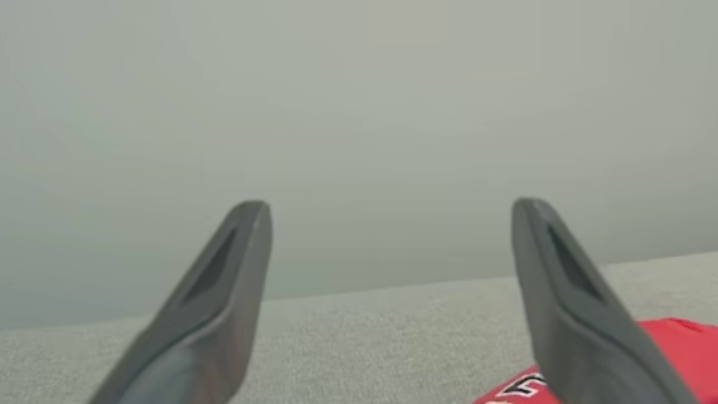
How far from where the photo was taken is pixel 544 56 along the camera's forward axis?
0.597 meters

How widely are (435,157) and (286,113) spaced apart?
0.534 ft

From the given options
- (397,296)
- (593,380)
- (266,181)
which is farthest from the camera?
(266,181)

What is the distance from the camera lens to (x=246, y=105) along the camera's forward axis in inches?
22.53

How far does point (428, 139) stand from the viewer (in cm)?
62.5

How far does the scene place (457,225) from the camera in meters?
0.691

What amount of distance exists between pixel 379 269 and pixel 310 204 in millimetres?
122

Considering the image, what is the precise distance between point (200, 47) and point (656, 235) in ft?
1.901

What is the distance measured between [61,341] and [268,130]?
0.889 feet

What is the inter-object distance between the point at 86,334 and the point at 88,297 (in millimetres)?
267

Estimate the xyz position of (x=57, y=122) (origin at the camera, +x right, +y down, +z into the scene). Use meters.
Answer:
(-0.271, -0.072, 0.551)

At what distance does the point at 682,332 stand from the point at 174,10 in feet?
1.474

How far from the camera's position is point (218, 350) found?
0.257 ft

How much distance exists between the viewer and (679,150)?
27.14 inches

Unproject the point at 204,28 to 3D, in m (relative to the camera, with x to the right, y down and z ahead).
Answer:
(-0.133, -0.152, 0.528)

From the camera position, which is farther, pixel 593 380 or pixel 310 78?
pixel 310 78

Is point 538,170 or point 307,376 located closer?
point 307,376

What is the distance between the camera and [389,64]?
57.5cm

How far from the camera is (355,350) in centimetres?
39.9

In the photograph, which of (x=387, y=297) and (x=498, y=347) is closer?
(x=498, y=347)

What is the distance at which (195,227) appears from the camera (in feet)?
2.075

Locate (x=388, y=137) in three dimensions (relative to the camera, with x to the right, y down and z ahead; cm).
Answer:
(3.0, -6.6, 61.7)

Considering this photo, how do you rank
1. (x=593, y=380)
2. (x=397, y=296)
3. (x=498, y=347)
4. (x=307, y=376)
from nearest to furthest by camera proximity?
(x=593, y=380) < (x=307, y=376) < (x=498, y=347) < (x=397, y=296)
